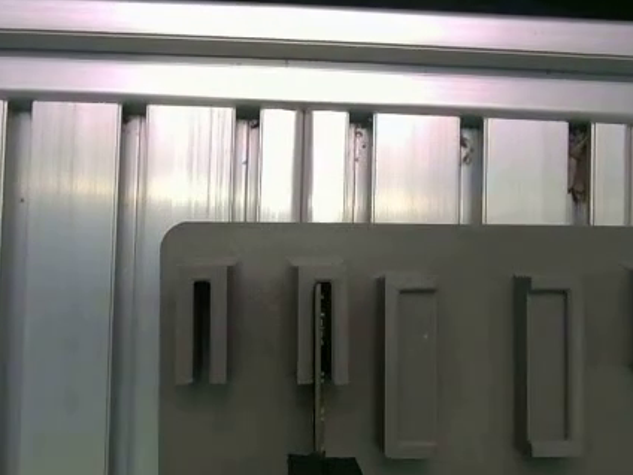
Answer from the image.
Q: Give me the depth of the point at x=357, y=445. Round it.
A: About 20 centimeters
Q: Tell me the distance from the camera to the grey fixture plate at x=238, y=435. Round it.
A: About 19 centimeters
Q: Please estimate how far the point at x=133, y=15 lies from the grey fixture plate at x=238, y=435. Round it.
A: About 15 centimeters
Q: What's the range from the camera to the ribbed aluminium tabletop at x=32, y=332? Round it.
A: About 20 centimeters
Q: Tell me the distance from the viewpoint to the grey fixture block at x=303, y=332. Round it.
A: About 19 centimeters
